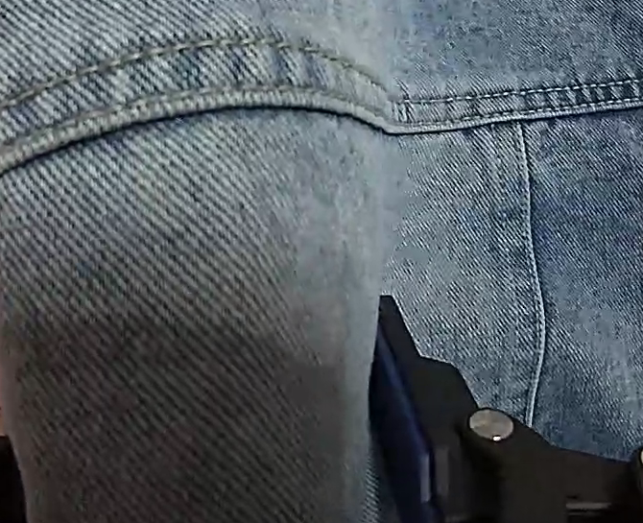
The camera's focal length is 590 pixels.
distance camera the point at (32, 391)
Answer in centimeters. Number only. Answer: 6.8
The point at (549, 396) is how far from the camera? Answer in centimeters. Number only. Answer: 16.0
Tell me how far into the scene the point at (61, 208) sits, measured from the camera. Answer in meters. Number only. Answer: 0.067
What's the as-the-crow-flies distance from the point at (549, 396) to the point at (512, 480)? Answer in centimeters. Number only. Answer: 9.8
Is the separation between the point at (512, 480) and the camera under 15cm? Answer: yes
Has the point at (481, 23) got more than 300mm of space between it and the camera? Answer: no
